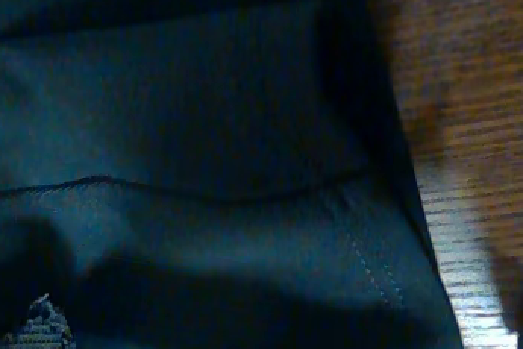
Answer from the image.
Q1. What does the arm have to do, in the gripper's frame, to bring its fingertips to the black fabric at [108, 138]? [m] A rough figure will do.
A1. Left: 0.03 meters, up: 0.03 meters, forward: 0.01 meters.

